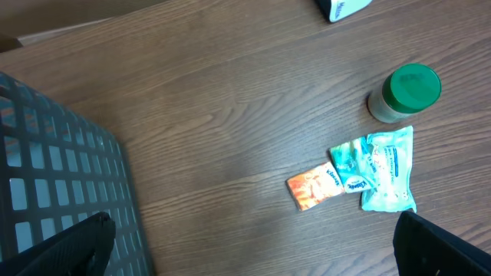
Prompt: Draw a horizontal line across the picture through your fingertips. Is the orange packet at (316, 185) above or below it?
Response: above

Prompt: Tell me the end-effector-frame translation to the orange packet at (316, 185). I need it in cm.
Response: right by 10.6, down by 15.6, forward by 23.5

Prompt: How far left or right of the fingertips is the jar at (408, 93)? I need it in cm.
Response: right by 21.8

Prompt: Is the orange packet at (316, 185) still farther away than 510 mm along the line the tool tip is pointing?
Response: no

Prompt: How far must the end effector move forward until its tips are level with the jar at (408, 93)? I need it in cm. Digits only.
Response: 25.5

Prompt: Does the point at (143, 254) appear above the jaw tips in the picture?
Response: no

